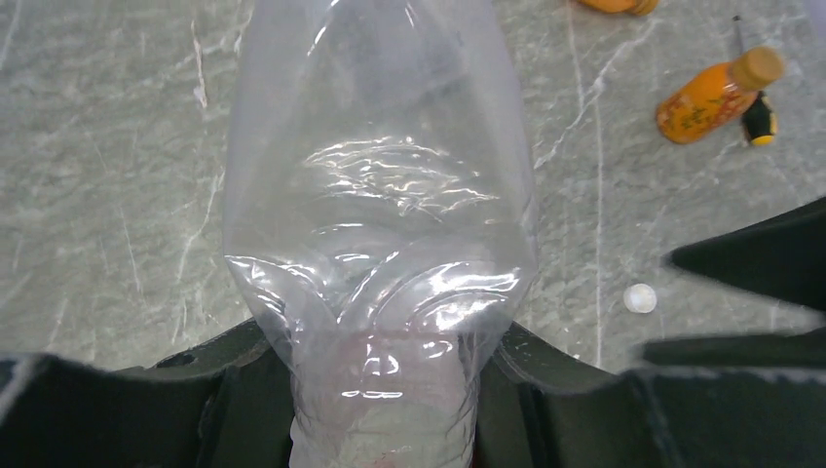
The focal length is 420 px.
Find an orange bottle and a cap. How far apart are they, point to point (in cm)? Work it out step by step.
Orange bottle: at (718, 95), depth: about 43.9 cm
Cap: at (758, 65), depth: about 41.1 cm
Difference in the image plane: about 2.7 cm
Depth difference = 43.9 - 41.1 = 2.8 cm
Distance = sqrt(difference in the image plane^2 + depth difference^2) = sqrt(2.7^2 + 2.8^2) = 3.9 cm
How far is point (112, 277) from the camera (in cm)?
38.5
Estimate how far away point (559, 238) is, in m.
0.46
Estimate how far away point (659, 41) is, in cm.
55.0
